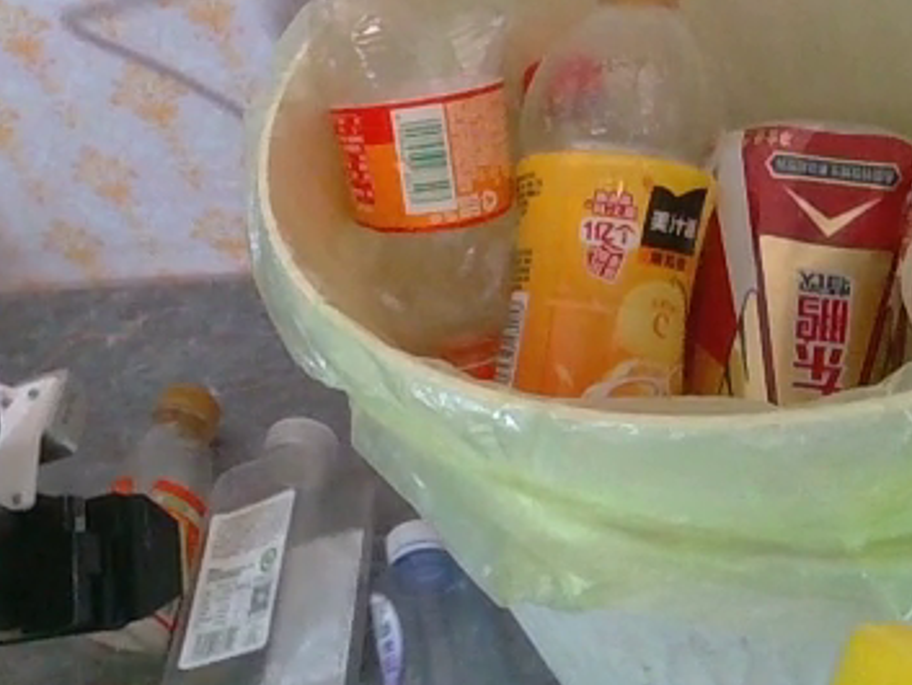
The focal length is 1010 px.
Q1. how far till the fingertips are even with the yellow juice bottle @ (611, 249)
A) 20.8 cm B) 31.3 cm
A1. A)

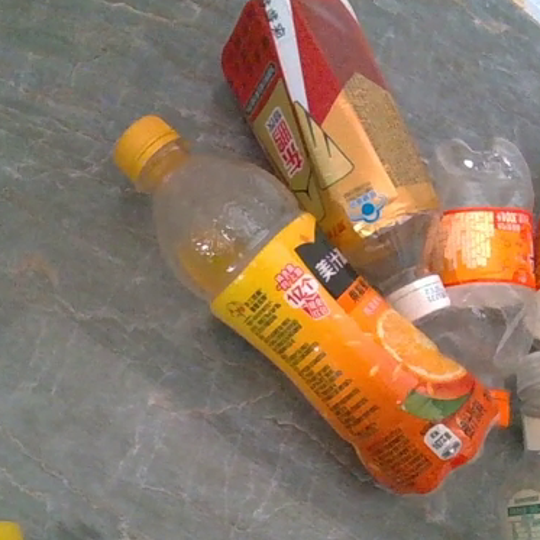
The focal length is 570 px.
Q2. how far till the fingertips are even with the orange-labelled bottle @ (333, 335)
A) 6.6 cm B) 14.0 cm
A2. B)

